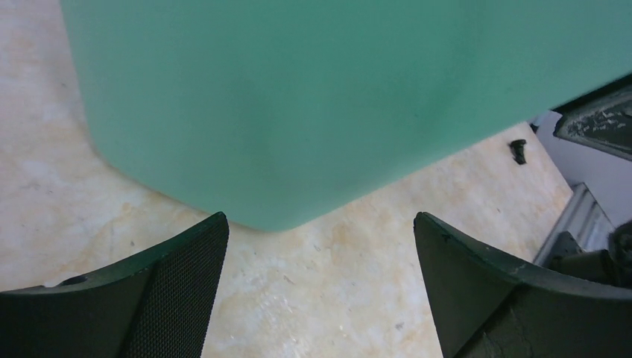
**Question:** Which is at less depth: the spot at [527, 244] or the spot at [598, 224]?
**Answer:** the spot at [527, 244]

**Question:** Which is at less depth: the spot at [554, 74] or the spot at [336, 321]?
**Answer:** the spot at [554, 74]

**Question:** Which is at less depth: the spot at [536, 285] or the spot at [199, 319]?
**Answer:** the spot at [536, 285]

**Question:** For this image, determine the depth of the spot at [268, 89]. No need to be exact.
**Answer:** 13 cm

